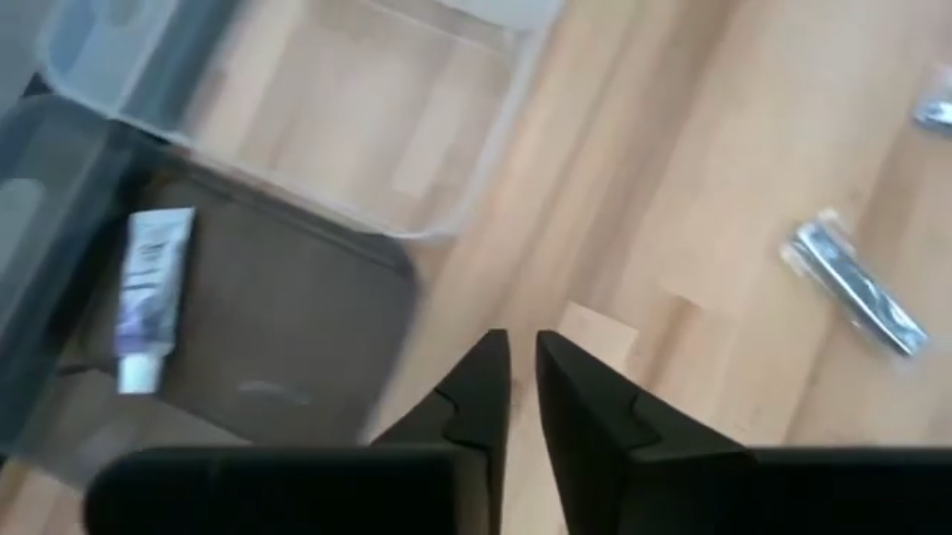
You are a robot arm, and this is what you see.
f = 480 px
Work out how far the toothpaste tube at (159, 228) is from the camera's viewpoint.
Maybe 26.4 cm.

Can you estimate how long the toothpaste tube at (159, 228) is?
My estimate is 9.9 cm.

